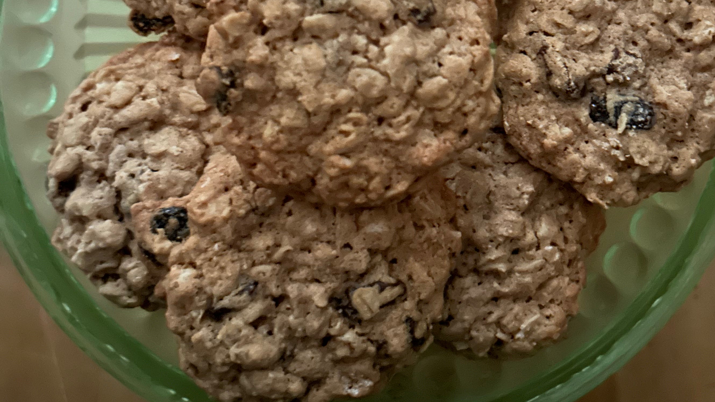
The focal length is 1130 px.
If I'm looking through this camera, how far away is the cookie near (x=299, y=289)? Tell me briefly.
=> Depth: 28.9 cm.
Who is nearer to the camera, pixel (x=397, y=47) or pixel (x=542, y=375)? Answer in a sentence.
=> That would be pixel (x=397, y=47).
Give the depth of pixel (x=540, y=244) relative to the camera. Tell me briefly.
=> Approximately 31.3 cm.
